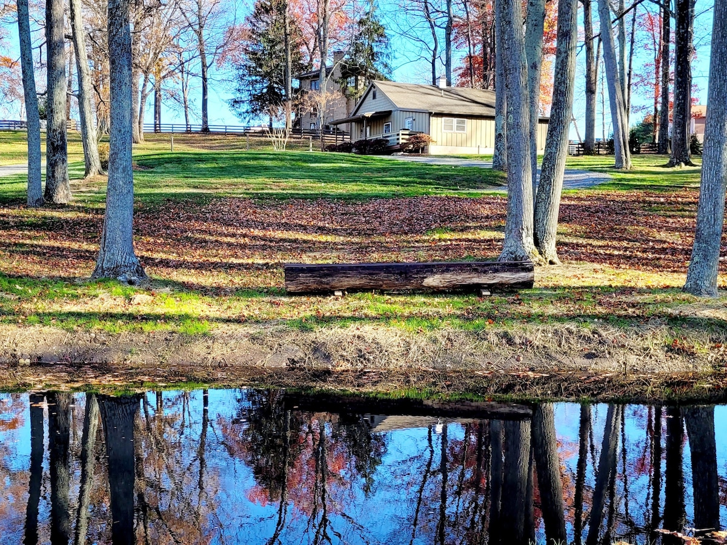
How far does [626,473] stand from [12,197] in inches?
720

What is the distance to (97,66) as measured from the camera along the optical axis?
130 feet

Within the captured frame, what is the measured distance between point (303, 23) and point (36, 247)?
4366cm

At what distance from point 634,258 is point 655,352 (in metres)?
5.65

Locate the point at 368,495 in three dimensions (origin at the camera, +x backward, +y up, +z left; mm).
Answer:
(-5766, -1879, -38)

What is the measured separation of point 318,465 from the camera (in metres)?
6.33

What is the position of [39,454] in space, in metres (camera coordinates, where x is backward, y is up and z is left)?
(-6.39, -1.70, 3.03)

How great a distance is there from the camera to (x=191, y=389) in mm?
8617

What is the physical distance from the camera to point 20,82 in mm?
50562

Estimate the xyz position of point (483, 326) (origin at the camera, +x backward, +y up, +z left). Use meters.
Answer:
(-9.90, -0.79, -1.74)

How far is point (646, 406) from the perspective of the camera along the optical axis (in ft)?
26.3

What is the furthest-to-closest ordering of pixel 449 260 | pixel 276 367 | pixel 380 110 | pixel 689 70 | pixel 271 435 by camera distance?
pixel 380 110 > pixel 689 70 > pixel 449 260 > pixel 276 367 > pixel 271 435

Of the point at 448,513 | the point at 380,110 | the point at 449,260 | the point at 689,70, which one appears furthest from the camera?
the point at 380,110

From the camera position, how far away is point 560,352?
9531 mm

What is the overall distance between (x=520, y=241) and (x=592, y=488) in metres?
7.01

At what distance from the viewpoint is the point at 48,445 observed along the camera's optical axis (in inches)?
260

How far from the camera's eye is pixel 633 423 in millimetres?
7457

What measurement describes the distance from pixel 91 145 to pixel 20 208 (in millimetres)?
5605

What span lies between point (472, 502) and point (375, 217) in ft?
44.6

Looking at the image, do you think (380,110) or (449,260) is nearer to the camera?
(449,260)

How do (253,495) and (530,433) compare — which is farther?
(530,433)

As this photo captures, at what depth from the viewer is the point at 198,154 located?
32.1 m

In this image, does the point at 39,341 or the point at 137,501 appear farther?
the point at 39,341
